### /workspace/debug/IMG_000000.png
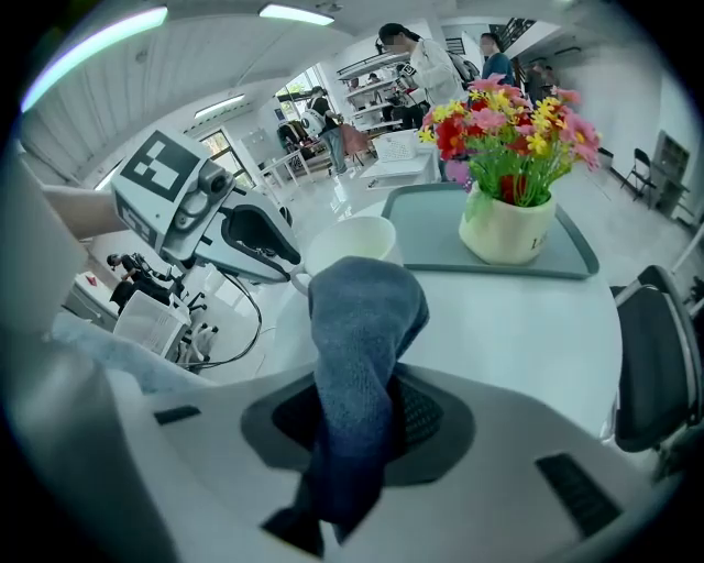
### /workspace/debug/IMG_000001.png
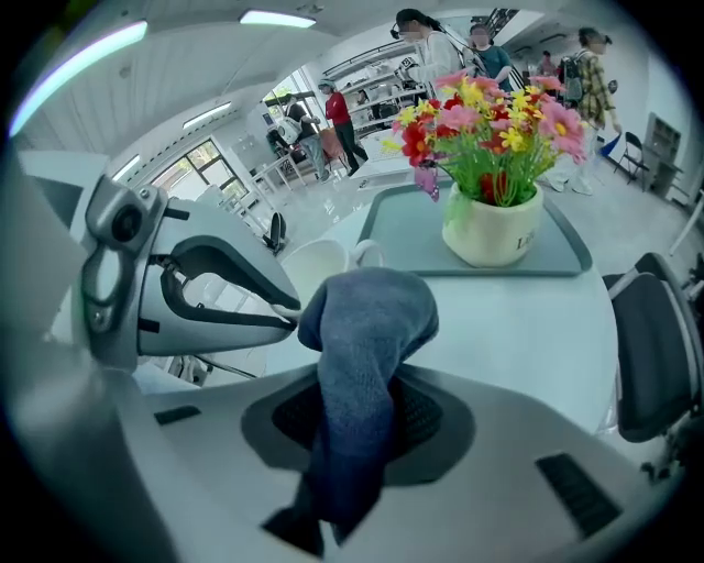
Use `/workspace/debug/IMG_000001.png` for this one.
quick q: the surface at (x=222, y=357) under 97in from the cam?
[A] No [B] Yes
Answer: [B]
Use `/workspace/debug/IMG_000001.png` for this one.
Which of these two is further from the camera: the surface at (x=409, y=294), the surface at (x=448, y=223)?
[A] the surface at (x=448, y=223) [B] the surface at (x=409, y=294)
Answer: [A]
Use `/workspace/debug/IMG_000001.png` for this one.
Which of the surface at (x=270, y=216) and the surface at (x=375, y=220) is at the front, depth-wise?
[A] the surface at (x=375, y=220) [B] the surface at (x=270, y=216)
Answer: [A]
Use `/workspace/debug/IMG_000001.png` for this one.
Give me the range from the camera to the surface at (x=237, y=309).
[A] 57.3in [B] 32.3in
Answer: [A]
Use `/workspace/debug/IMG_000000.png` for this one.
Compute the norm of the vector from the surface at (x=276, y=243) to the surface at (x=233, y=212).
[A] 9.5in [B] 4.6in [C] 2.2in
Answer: [C]
